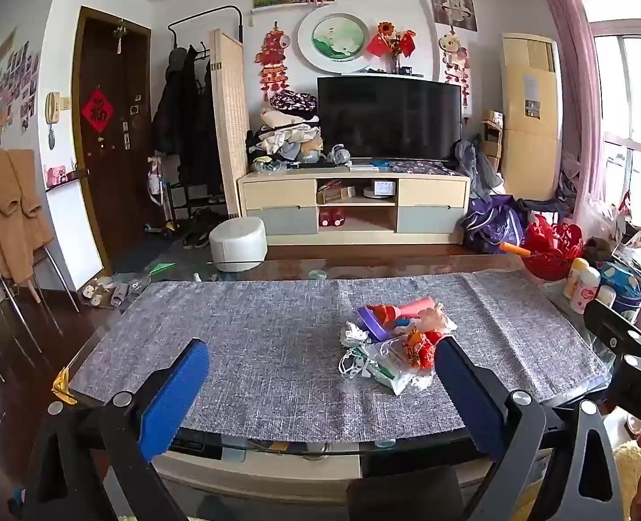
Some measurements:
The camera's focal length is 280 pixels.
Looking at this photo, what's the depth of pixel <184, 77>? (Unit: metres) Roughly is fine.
1.6 m
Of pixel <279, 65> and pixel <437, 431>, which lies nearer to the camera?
Pixel <437, 431>
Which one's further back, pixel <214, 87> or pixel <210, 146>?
Pixel <210, 146>
